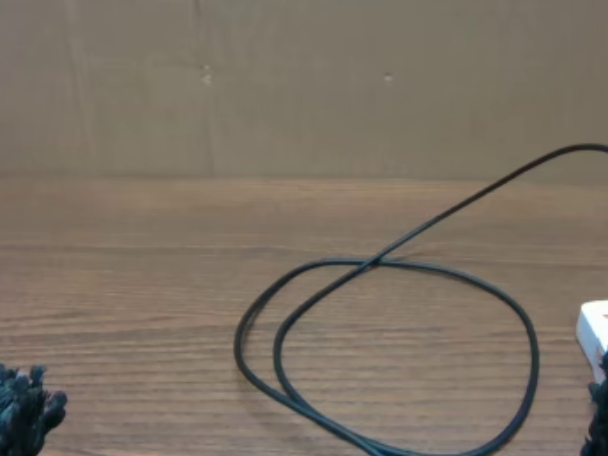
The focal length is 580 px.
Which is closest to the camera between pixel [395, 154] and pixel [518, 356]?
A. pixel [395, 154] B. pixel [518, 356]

B.

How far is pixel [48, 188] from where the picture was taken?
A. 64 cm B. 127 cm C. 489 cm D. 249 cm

A.

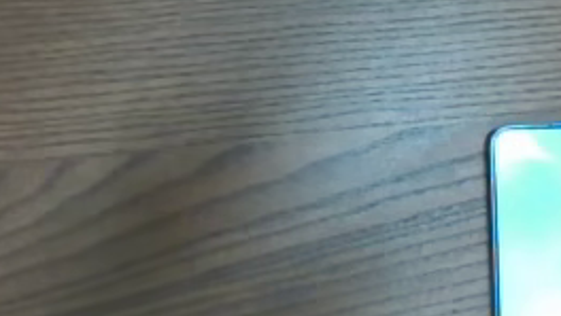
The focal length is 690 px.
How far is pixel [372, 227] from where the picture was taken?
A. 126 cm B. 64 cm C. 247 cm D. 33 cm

D.

